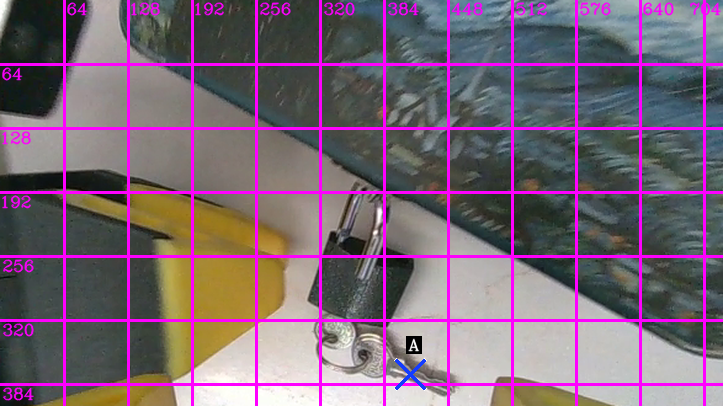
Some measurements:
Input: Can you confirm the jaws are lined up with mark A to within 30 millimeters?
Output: no
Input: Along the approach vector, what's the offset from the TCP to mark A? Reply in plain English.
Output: That'd be 71 millimeters.
